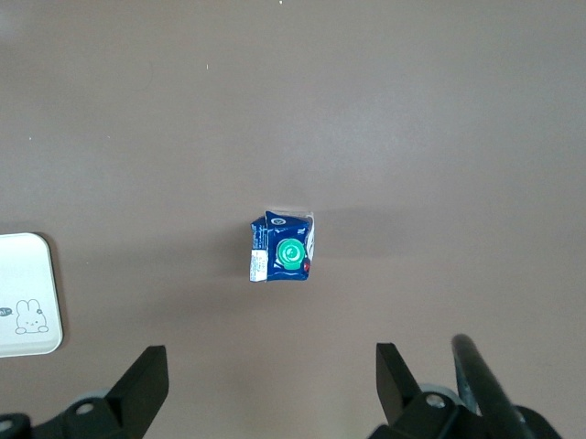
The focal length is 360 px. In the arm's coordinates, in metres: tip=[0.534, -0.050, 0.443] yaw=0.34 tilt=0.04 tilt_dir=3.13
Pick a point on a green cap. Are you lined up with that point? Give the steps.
Green cap: pixel (289, 249)
Spot straight below the gripper: (292, 251)
Gap right in the image ≈ -0.003 m
Gap up in the image ≈ 0.003 m
Image right, in the arm's axes = (cos(yaw), sin(yaw)) = (cos(0.34), sin(0.34)) = (0.943, 0.333)
Image up, in the arm's axes = (-sin(yaw), cos(yaw)) = (-0.333, 0.943)
Move = gap right * image right + gap up * image up = -0.003 * (0.943, 0.333) + 0.003 * (-0.333, 0.943) = (-0.004, 0.002) m
New position = tip + move = (0.534, -0.050) + (-0.004, 0.002) = (0.530, -0.048) m
Distance to move = sqrt((-0.004)^2 + 0.002^2) = 0.004 m
Lined up (within 0.02 m)? 0.004 < 0.02, so yes
